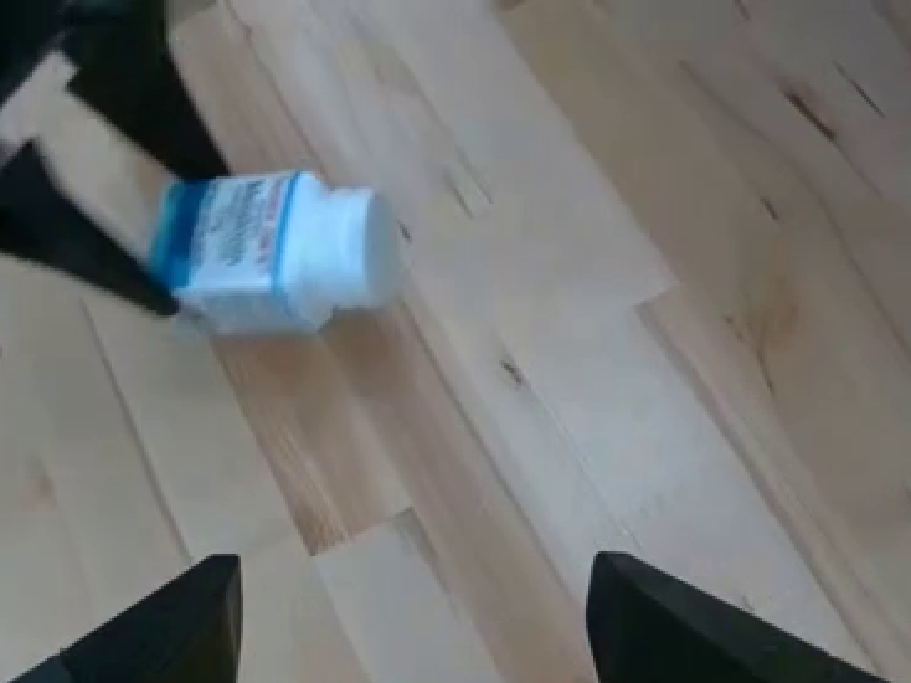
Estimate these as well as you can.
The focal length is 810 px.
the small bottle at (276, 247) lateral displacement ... left by 0.034 m
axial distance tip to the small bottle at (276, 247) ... 0.173 m
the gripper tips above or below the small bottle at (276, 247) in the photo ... below
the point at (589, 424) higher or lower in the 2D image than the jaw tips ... higher
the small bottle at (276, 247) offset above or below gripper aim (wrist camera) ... up by 0.027 m
